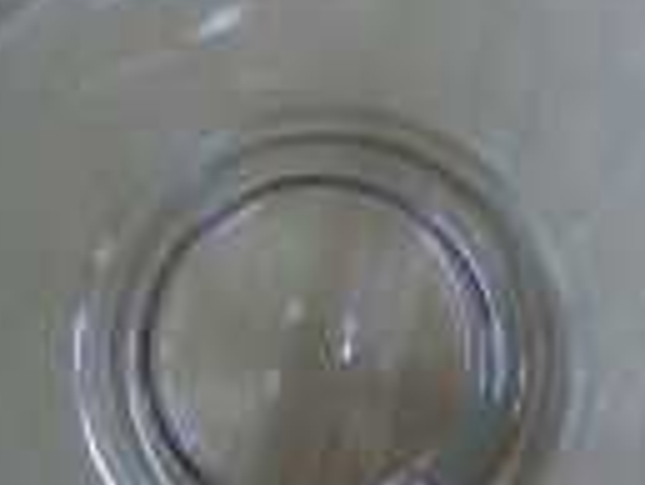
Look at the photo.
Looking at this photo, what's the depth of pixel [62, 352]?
About 13.5 cm from the camera.

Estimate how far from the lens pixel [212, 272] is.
It's 13.8 cm away.

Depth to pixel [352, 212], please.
Somewhere near 13.8 cm.

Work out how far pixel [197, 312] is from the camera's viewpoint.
Maybe 14.0 cm.

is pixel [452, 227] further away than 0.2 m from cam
no

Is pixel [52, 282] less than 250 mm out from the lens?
yes

